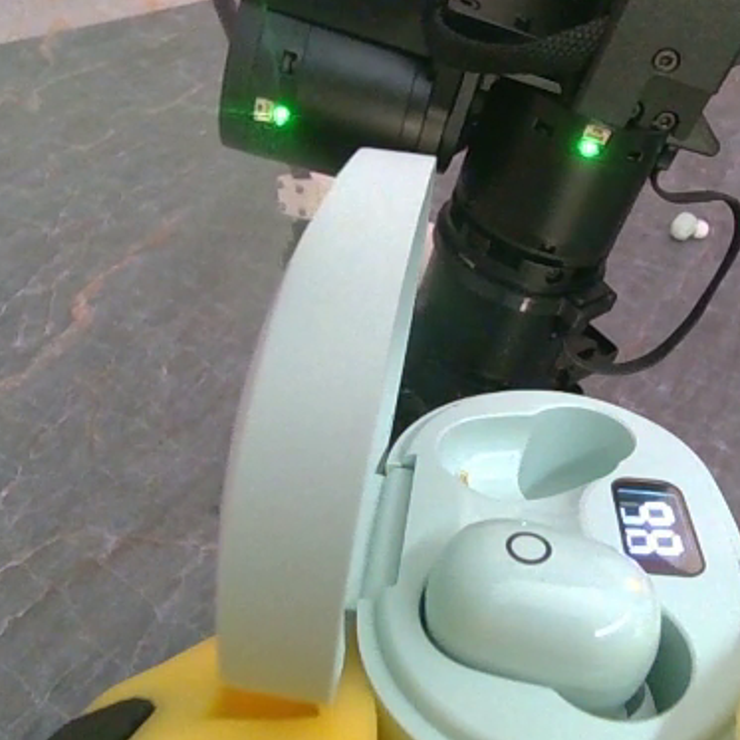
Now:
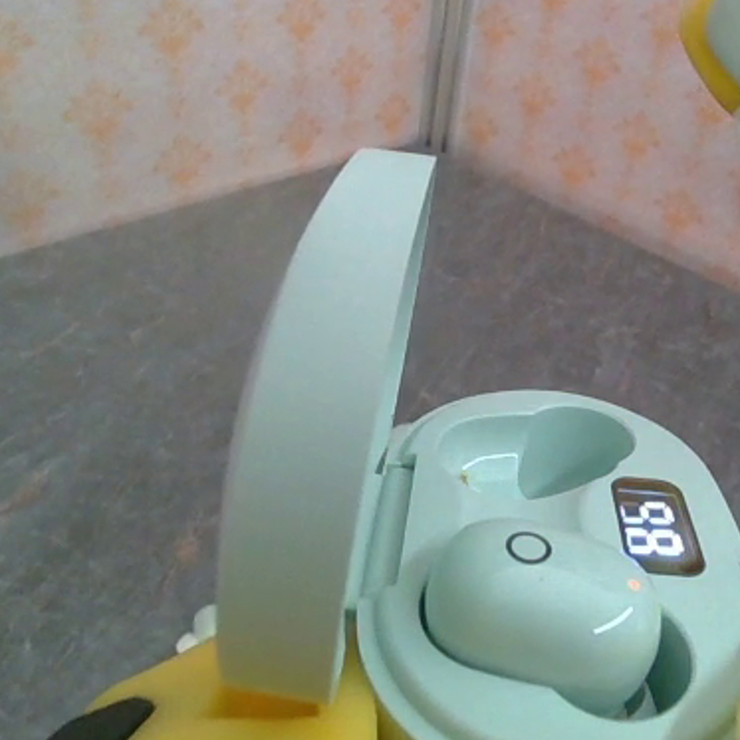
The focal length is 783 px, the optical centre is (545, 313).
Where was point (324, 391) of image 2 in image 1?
moved
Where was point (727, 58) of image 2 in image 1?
moved
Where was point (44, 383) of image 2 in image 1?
[170, 139]
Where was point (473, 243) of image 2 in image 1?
hidden
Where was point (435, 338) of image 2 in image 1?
hidden
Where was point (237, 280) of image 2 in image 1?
hidden
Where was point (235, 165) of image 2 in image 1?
out of view
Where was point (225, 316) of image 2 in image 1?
hidden
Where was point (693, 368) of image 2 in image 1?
out of view
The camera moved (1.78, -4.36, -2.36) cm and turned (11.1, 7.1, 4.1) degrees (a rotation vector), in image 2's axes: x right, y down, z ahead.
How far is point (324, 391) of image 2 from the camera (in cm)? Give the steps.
In image 1: it moved, so can't triangulate
Depth by eye ≈ 5.7 cm
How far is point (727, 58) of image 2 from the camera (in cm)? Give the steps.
In image 1: it moved, so can't triangulate
Depth by eye ≈ 10.0 cm
